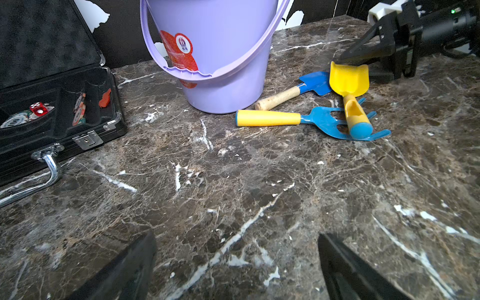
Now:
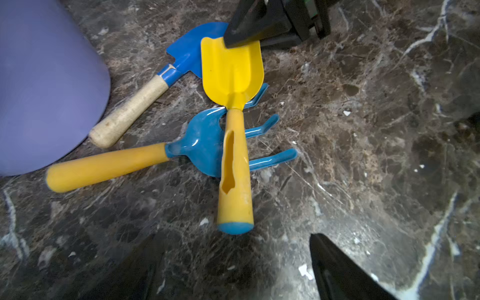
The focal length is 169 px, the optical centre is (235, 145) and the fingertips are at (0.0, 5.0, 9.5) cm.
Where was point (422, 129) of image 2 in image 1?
out of view
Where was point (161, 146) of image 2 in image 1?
[298, 115]
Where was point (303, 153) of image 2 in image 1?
[394, 146]
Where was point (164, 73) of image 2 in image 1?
[300, 86]
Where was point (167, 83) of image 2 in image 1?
[299, 92]
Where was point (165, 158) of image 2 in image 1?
[298, 122]
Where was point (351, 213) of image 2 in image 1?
[438, 188]
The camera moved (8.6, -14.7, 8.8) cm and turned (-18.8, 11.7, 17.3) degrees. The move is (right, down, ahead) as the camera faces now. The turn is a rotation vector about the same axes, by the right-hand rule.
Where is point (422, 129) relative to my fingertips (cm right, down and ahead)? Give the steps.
In image 1: out of view, so can't triangulate
Depth by eye ~ 17.2 cm
Right of the camera ~ 19.2 cm
Down from the camera ~ -1.5 cm
Offset = (right, down, depth) - fingertips = (19.2, -1.5, 17.2) - (0.0, 5.0, 9.5) = (19.2, -6.5, 7.7) cm
Between the fingers? no
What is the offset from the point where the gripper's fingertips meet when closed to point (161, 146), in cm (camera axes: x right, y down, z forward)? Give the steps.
In image 1: (298, 115)
Lens distortion: small
With the camera's turn undone = (298, 115) rotated by (18.8, -11.7, -17.3) degrees = (246, 41)
Parallax in y = 41 - 146 = -105 px
Pixels from centre = 41 - 145 = -104 px
Depth = (focal length * move down - pixels from centre * move ahead) / parallax = (169 * (-14.7) - (-104) * 8.8) / (-105) = (-2484.3 - (-915.2)) / (-105) = -1569.1 / (-105) = 14.9 cm
Right of the camera = (x - centre x) * depth / focal length = (161 - 235) * 14.9 / 169 = -6.5 cm
Down from the camera = (y - centre y) * depth / focal length = (146 - 145) * 14.9 / 169 = 0.1 cm
Offset = (right, down, depth) - fingertips = (-6.5, 0.1, 14.9) - (0.0, 5.0, 9.5) = (-6.5, -4.9, 5.4) cm
Between the fingers? no
